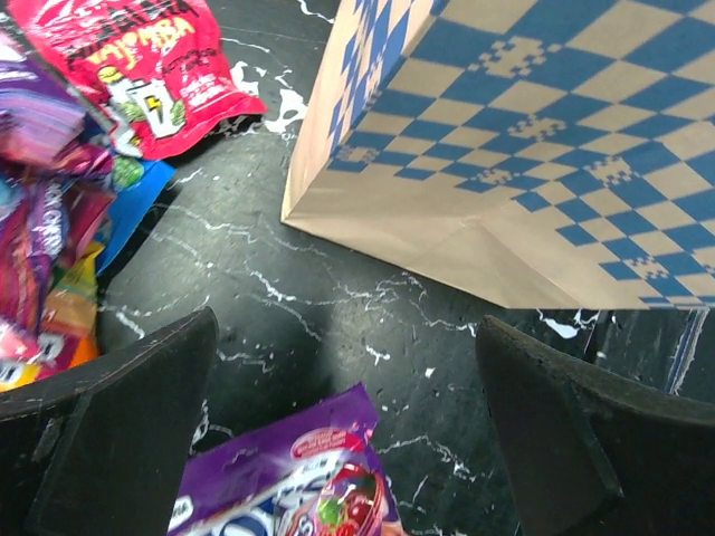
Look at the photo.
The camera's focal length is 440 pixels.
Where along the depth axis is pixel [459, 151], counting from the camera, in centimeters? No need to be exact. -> 12 cm.
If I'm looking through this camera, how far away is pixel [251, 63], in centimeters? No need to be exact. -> Estimated at 25 cm.
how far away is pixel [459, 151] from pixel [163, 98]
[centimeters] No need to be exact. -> About 17 cm apart.
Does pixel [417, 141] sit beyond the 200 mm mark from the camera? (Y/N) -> N
